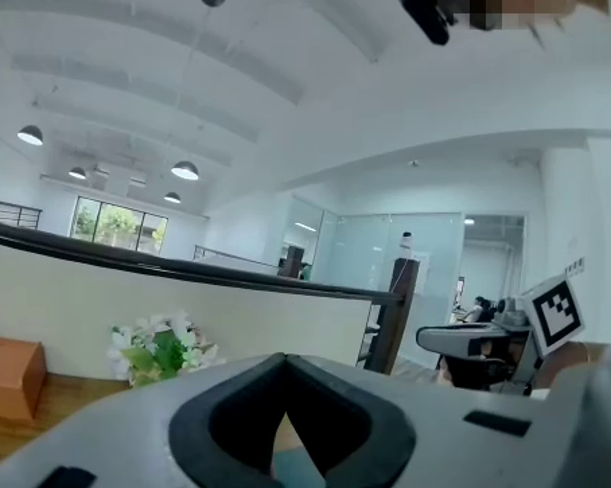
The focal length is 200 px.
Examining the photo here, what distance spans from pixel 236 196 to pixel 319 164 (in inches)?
94.35

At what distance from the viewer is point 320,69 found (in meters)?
2.306

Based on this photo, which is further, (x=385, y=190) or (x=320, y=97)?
(x=385, y=190)

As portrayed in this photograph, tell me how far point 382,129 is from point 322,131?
3.035ft

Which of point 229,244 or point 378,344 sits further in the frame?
point 229,244

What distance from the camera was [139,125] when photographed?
3033 millimetres

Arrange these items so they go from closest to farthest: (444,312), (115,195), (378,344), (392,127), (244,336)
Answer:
(244,336) < (378,344) < (392,127) < (444,312) < (115,195)

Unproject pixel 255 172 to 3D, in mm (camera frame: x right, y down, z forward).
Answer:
(-922, -1349, 3612)

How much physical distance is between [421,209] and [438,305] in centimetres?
150.8

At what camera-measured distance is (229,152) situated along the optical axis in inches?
164.67

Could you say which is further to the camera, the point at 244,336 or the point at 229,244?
the point at 229,244

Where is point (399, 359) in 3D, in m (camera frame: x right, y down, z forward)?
(1.384, 1.638, 2.565)

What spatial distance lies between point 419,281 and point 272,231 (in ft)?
8.057

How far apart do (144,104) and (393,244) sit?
505.0 centimetres

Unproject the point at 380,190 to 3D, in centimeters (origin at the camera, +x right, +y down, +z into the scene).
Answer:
(138.9, -99.9, 365.6)

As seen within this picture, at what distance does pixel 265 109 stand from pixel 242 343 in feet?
12.098

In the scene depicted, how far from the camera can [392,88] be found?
1.742 meters

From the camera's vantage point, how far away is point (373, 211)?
12.127ft

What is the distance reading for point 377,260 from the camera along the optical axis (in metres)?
3.471

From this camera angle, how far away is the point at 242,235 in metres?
3.850

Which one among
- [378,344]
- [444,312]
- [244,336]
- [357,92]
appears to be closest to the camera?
[244,336]

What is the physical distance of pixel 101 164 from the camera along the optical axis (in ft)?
11.332

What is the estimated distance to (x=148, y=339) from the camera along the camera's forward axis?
266 mm
